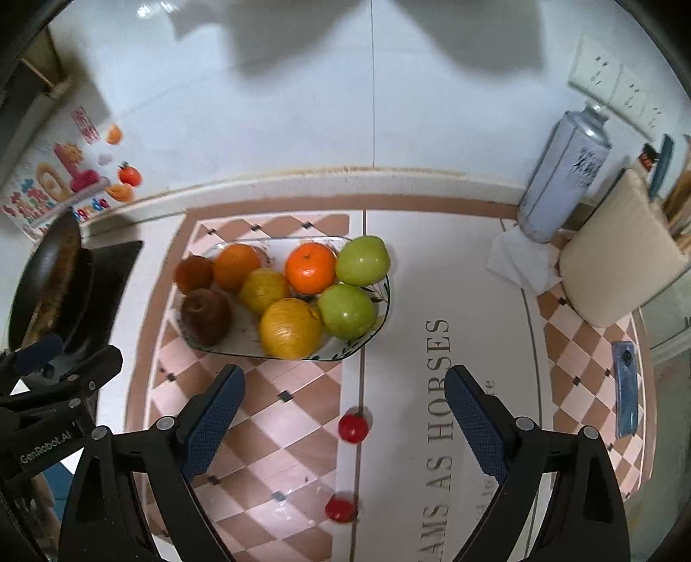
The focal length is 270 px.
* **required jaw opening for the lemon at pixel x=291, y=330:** 6.1cm
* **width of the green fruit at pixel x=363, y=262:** 5.8cm
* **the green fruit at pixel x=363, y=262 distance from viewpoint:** 27.0cm
